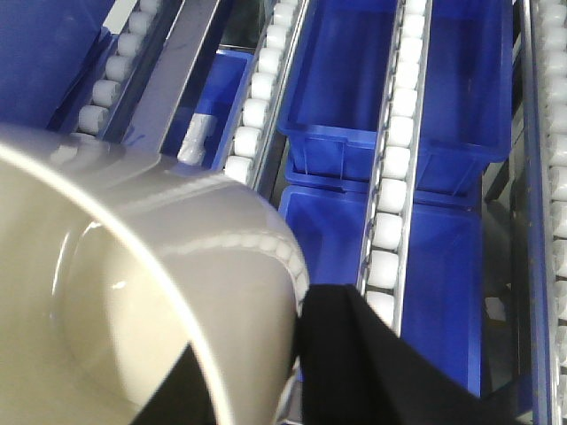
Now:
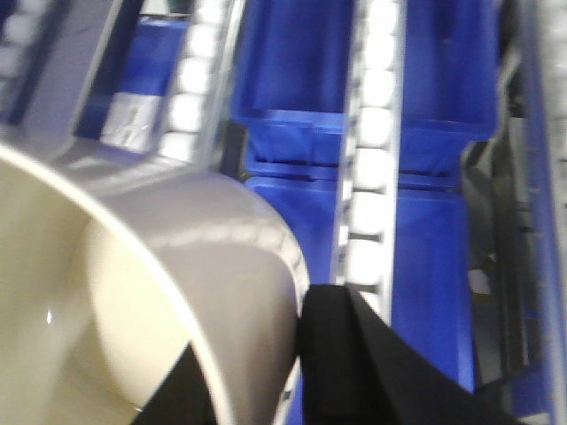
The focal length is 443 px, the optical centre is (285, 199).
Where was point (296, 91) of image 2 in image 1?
[334, 113]
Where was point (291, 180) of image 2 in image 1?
[325, 190]
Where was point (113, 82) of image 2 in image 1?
[199, 87]
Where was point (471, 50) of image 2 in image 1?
[492, 87]
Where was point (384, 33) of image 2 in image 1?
[412, 61]
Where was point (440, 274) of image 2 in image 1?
[455, 285]
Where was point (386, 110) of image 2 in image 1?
[410, 119]
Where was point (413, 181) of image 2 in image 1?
[435, 198]
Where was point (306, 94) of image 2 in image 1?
[342, 116]
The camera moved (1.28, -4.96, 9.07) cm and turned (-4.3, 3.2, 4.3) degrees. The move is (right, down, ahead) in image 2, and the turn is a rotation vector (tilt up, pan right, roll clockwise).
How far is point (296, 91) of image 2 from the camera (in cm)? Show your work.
In image 1: (334, 113)
Lens distortion: small
With the camera's turn undone = (334, 113) rotated by (4.3, -3.2, -4.3) degrees = (302, 76)
Parallax in y = 76 - 91 = -15 px
Pixels from centre = 76 - 199 = -123 px
Depth = (focal length × move down - pixels from centre × move ahead) / parallax = (443 × (-4.96) - (-123) × 9.07) / (-15) = (-2197.28 - (-1115.61)) / (-15) = -1081.67 / (-15) = 72.1 cm
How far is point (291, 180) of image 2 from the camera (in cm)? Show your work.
In image 1: (325, 190)
Lens distortion: small
With the camera's turn undone = (325, 190) rotated by (4.3, -3.2, -4.3) degrees = (298, 155)
Parallax in y = 155 - 180 = -25 px
Pixels from centre = 155 - 199 = -44 px
Depth = (focal length × move down - pixels from centre × move ahead) / parallax = (443 × (-4.96) - (-44) × 9.07) / (-25) = (-2197.28 - (-399.08)) / (-25) = -1798.2 / (-25) = 71.9 cm
